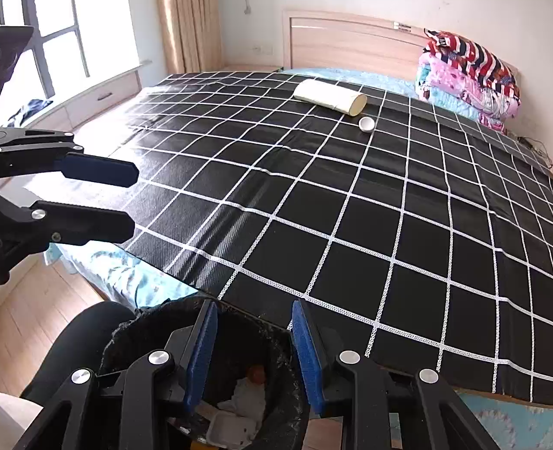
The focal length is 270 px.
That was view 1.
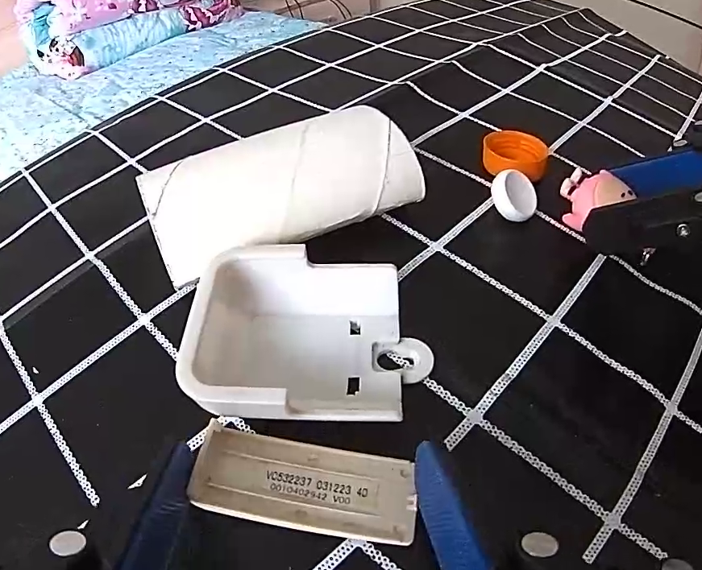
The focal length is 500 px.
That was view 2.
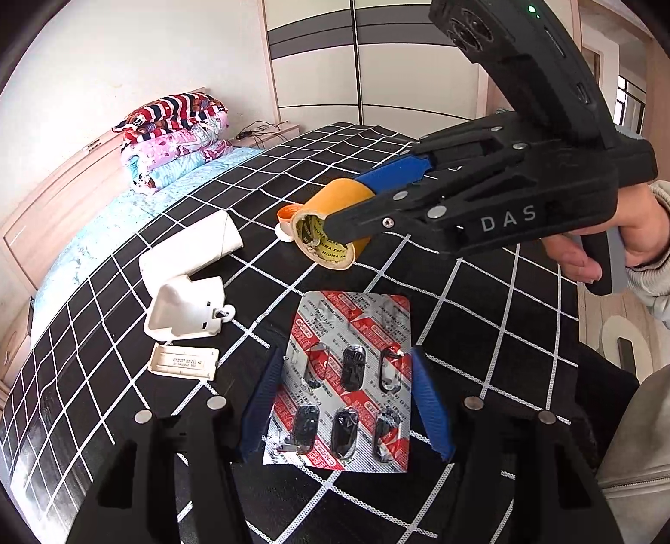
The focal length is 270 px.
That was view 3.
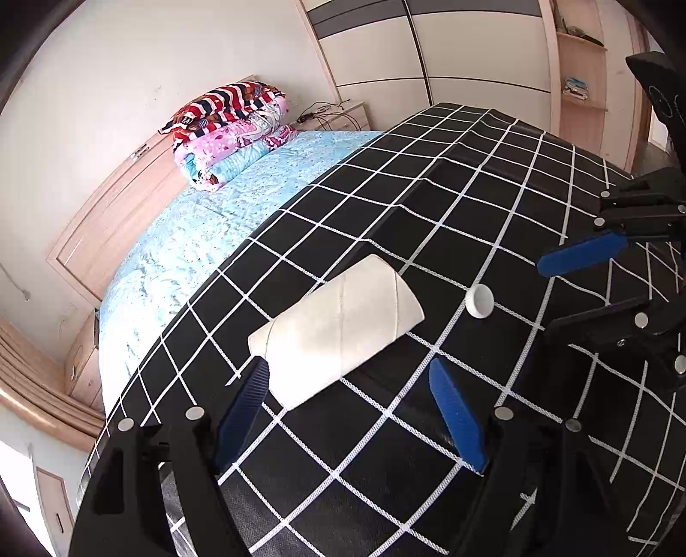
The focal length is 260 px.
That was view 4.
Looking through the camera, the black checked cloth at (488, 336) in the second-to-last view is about 14.0 cm away.
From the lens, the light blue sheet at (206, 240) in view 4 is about 77.7 cm away.
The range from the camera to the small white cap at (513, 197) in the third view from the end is 16.9 cm.
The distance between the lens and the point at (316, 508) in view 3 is 8.4 cm.
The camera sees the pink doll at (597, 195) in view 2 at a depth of 15.4 cm.
